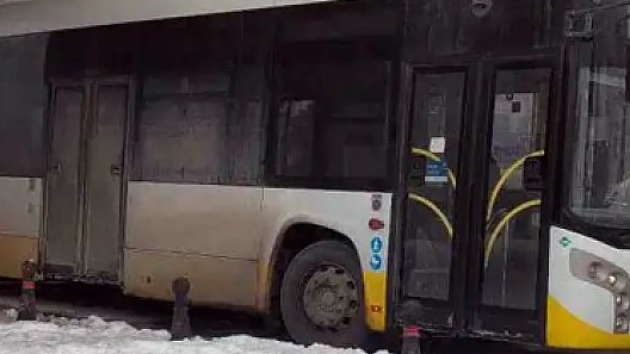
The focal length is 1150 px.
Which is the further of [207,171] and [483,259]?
[207,171]

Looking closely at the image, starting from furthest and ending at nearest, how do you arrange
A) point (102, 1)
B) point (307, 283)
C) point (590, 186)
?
point (102, 1) → point (307, 283) → point (590, 186)

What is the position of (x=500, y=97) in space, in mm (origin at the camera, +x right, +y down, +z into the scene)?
(1500, -646, 9221)

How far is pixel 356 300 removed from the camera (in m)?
10.1

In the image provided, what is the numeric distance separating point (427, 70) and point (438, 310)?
6.64 feet

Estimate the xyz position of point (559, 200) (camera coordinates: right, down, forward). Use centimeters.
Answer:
(187, 18, 869)

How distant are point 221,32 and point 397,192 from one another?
2780 mm

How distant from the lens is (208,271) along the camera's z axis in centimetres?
1120

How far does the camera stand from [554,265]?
8669mm

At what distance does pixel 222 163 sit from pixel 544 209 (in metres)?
3.61

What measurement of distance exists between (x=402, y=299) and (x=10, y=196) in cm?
595

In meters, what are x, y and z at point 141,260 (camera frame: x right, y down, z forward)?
(-1.79, 0.86, 11.92)

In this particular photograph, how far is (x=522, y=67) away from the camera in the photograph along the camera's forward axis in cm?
909

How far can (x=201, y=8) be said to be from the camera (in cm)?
1153

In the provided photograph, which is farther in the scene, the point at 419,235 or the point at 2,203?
the point at 2,203

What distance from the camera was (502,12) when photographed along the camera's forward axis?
926 centimetres

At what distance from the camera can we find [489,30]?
9.32 metres

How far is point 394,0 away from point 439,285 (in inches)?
99.4

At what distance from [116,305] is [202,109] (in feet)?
12.6

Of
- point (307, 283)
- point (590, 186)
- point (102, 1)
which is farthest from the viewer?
point (102, 1)

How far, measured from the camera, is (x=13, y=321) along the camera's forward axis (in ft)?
38.3

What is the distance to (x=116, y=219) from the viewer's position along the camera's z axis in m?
12.2

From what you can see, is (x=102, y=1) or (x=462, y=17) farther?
(x=102, y=1)
